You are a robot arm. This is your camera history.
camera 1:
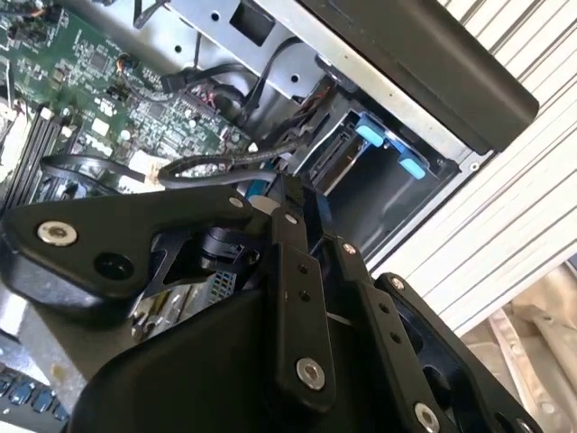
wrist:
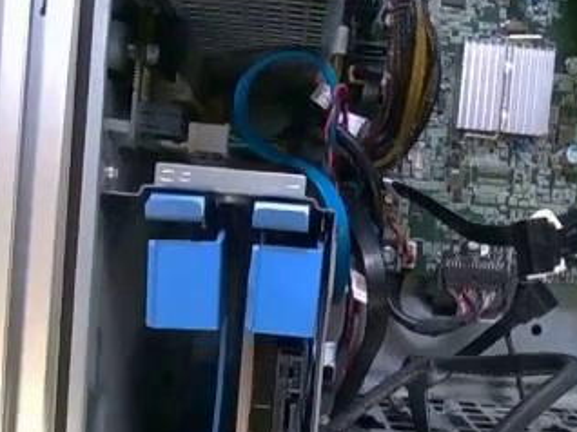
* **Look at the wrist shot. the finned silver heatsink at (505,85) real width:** 4.2 cm
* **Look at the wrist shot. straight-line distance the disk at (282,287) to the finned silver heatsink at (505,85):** 18.5 cm
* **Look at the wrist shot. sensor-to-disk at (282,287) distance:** 21.1 cm
